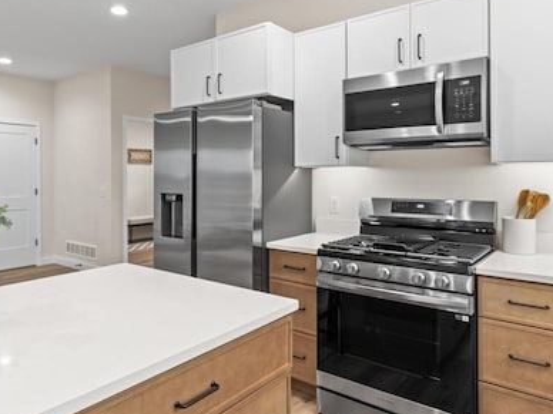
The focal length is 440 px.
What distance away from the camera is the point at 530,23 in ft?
7.20

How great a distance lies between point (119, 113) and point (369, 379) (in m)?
4.53

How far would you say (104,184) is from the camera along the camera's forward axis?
5.52 m

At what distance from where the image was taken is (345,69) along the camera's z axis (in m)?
2.75

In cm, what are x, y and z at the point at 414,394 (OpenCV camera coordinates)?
(65, 89, 227)

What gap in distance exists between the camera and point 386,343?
233 centimetres

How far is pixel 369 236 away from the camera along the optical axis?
9.23 ft

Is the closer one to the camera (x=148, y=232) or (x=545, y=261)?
(x=545, y=261)

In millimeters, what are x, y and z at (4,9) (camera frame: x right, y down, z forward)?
(-2314, -1685, 3439)

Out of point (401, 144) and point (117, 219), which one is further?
point (117, 219)

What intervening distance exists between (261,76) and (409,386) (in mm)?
1965

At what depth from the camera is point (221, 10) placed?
367 centimetres

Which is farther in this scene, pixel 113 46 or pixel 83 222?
pixel 83 222

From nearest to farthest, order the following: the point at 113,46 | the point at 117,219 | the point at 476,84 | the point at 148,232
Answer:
the point at 476,84 < the point at 113,46 < the point at 117,219 < the point at 148,232

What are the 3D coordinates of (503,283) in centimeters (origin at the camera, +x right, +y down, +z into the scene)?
(99, 33, 208)

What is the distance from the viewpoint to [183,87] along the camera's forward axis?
10.8 ft

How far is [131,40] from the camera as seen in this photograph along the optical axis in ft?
14.5

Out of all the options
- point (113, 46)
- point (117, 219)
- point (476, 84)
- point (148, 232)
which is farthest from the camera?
point (148, 232)

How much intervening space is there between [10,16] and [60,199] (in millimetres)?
3112

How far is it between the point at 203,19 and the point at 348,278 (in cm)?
277

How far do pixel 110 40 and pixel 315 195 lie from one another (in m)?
2.85

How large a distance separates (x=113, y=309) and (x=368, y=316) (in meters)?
1.45

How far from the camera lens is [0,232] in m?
5.59
